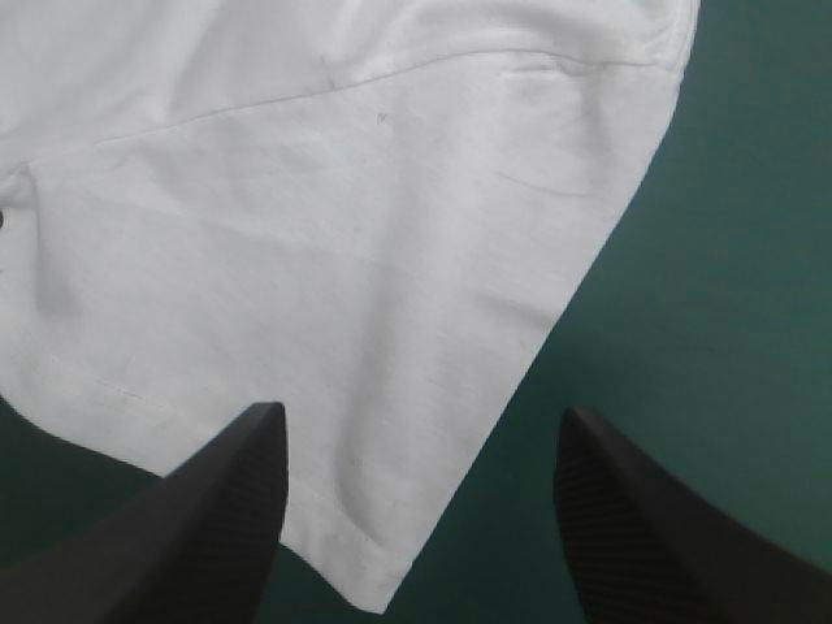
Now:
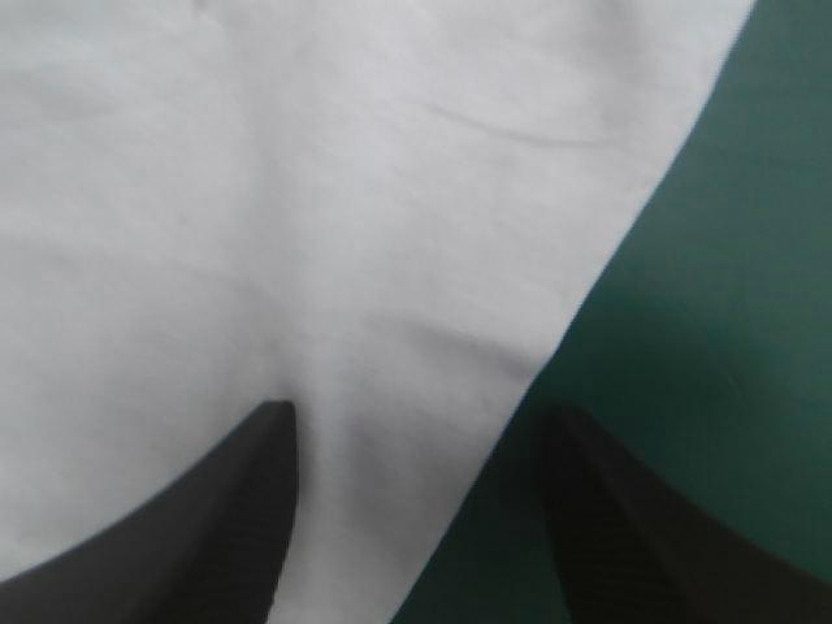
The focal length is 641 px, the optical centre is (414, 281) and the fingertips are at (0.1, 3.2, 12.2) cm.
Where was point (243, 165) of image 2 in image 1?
[395, 201]
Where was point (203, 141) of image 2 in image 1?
[373, 187]
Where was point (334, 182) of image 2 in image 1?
[445, 212]
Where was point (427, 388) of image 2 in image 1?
[488, 333]
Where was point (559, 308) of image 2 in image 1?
[566, 287]
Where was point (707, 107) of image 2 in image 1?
[644, 179]
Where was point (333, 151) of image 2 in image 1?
[446, 195]
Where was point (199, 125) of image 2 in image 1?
[372, 178]
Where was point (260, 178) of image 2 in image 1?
[404, 208]
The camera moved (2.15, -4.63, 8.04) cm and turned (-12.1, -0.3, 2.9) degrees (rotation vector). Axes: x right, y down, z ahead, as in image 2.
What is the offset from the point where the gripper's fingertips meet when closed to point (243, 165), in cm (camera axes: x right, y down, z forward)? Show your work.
In image 1: (395, 201)
Lens distortion: small
Corrected for the turn = (395, 201) rotated by (12.1, 0.3, -2.9) degrees = (390, 59)
Shift in x = 390 − 243 = 147 px
Pixels from centre = 390 − 414 = -24 px
Depth = (focal length × move right − pixels from centre × move ahead) / shift = (641 × 2.15 − (-24) × 8.04) / 147 = (1378.15 − (-192.96)) / 147 = 1571.11 / 147 = 10.7 cm
Right of the camera = (x − centre x) × depth / focal length = (243 − 414) × 10.7 / 641 = -2.9 cm
Down from the camera = (y − centre y) × depth / focal length = (165 − 281) × 10.7 / 641 = -1.9 cm
Offset = (right, down, depth) − fingertips = (-2.9, -1.9, 10.7) − (0.1, 3.2, 12.2) = (-3.0, -5.1, -1.5) cm
Would the fingertips close on that exact spot? no
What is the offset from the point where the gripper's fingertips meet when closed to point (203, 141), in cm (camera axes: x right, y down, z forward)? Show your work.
In image 1: (373, 187)
Lens distortion: small
Corrected for the turn = (373, 187) rotated by (12.1, 0.3, -2.9) degrees = (366, 44)
Shift in x = 366 − 203 = 163 px
Pixels from centre = 366 − 414 = -48 px
Depth = (focal length × move right − pixels from centre × move ahead) / shift = (641 × 2.15 − (-48) × 8.04) / 163 = (1378.15 − (-385.92)) / 163 = 1764.07 / 163 = 10.8 cm
Right of the camera = (x − centre x) × depth / focal length = (203 − 414) × 10.8 / 641 = -3.6 cm
Down from the camera = (y − centre y) × depth / focal length = (141 − 281) × 10.8 / 641 = -2.4 cm
Offset = (right, down, depth) − fingertips = (-3.6, -2.4, 10.8) − (0.1, 3.2, 12.2) = (-3.7, -5.6, -1.4) cm
Would the fingertips close on that exact spot? no
